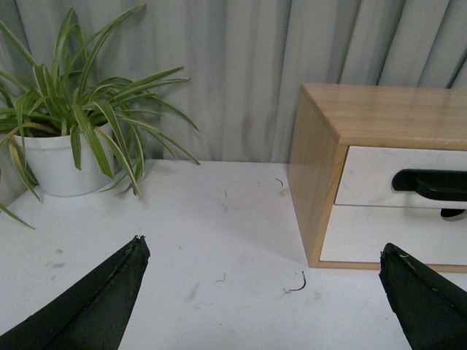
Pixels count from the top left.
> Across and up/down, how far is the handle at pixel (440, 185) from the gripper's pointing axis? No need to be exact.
Right 223 millimetres and down 98 millimetres.
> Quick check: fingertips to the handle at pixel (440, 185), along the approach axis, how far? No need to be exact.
199 millimetres.
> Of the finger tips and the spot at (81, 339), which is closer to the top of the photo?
The finger tips.
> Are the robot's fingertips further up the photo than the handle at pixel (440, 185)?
No.
